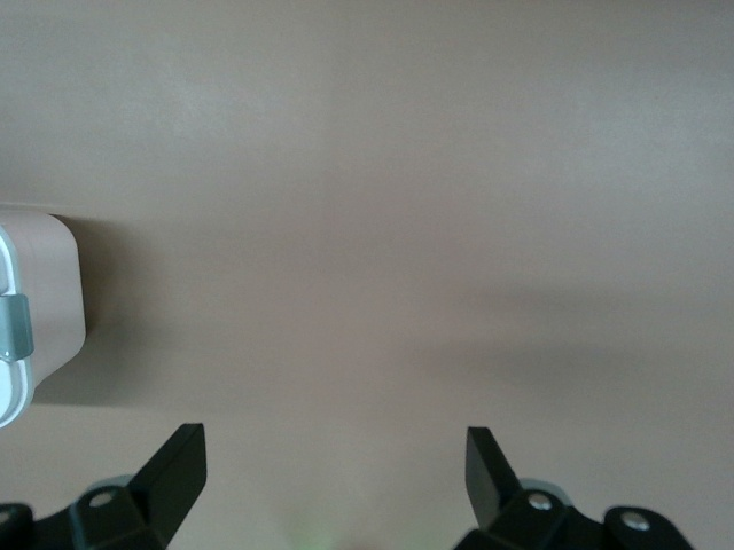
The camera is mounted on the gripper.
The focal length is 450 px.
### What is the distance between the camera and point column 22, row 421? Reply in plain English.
In this image, the depth of point column 22, row 421 is roughly 61.2 centimeters.

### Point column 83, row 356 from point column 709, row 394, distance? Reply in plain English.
Point column 83, row 356 and point column 709, row 394 are 84.7 centimeters apart.

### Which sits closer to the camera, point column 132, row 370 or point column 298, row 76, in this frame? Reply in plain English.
Of point column 132, row 370 and point column 298, row 76, the lower depth value goes to point column 298, row 76.

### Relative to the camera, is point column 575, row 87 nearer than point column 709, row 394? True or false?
True

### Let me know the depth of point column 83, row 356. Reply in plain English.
The picture puts point column 83, row 356 at a depth of 59.2 centimeters.

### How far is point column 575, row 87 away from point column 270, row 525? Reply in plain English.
A string stretched from point column 575, row 87 to point column 270, row 525 would measure 71.6 centimeters.

